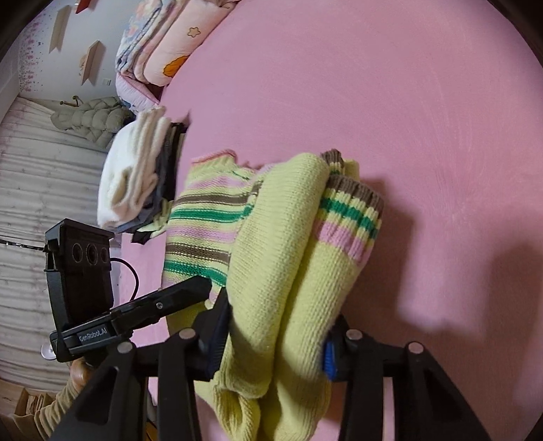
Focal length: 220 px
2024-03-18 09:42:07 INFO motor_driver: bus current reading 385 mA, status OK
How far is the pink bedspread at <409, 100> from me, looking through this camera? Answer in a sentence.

Looking through the camera, the pink bedspread at <409, 100> is about 122 millimetres away.

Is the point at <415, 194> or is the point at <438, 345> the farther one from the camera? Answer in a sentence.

Between the point at <415, 194> and the point at <438, 345>, the object deeper in the scene is the point at <415, 194>.

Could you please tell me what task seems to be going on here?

Folding laundry

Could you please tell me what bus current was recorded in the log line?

The recorded bus current was 385 mA.

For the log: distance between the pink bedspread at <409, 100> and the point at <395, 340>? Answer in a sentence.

The direct distance between the pink bedspread at <409, 100> and the point at <395, 340> works out to 172 millimetres.

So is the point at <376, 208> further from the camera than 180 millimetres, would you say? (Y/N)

N

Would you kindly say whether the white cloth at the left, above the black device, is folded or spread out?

Folded

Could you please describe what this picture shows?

A black gripper is at a yellow-green garment with striped parts on a pink surface, with stacks of folded cloth at the upper left.

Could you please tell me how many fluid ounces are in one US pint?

There are 16 US fluid ounces in one US pint.

